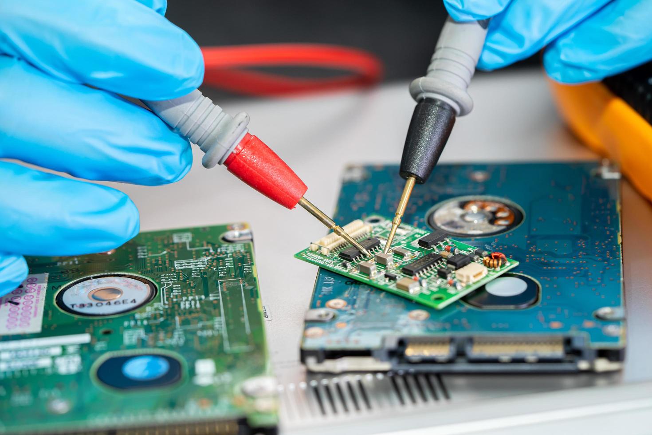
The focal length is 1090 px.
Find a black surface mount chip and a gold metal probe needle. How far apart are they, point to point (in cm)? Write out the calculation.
Black surface mount chip: pixel (421, 264), depth: about 23.5 cm
Gold metal probe needle: pixel (400, 211), depth: about 24.8 cm
Difference across the image: about 1.2 cm
Depth difference = 24.8 - 23.5 = 1.3 cm
Straight-line distance = sqrt(difference across the image^2 + depth difference^2) = sqrt(1.2^2 + 1.3^2) = 1.8 cm
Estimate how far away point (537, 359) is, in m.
0.211
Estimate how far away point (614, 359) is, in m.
0.211
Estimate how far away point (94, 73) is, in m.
0.232
